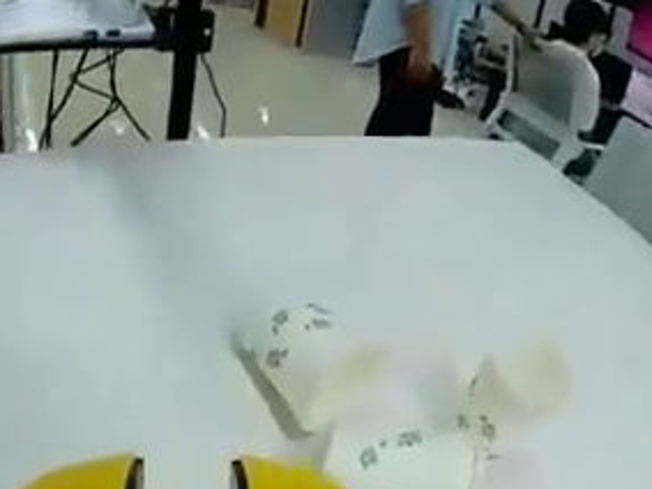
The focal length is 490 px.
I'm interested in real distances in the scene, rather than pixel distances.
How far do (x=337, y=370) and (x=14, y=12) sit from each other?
2.075 ft

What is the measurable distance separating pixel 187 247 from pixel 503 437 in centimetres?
31.2

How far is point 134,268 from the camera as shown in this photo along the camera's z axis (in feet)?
1.274

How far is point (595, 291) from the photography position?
0.604m

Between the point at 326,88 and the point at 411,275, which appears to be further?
the point at 326,88

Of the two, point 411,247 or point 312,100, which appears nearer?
point 411,247

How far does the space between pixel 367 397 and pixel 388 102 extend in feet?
5.002

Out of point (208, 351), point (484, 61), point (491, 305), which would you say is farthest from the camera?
point (484, 61)

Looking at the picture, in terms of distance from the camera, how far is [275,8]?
500.1 centimetres

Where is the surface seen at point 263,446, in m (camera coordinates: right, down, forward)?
(-0.034, 0.128, 0.289)

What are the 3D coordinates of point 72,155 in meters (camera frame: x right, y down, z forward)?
(-0.297, -0.107, 0.514)

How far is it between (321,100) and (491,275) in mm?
3263

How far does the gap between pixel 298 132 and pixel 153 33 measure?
2457 millimetres

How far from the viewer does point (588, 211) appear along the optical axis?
877mm

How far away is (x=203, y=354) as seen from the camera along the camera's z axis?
13.22 inches

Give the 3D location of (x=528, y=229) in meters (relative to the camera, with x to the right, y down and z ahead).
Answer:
(0.314, -0.019, 0.698)

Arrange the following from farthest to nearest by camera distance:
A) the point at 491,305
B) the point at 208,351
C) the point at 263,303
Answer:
the point at 491,305 → the point at 263,303 → the point at 208,351

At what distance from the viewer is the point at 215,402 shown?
11.99 inches

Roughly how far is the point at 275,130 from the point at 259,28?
10.819ft

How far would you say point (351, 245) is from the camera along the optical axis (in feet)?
1.692

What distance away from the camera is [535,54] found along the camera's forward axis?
6.214ft

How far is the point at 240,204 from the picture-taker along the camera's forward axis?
522mm

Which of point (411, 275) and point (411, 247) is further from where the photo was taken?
point (411, 247)
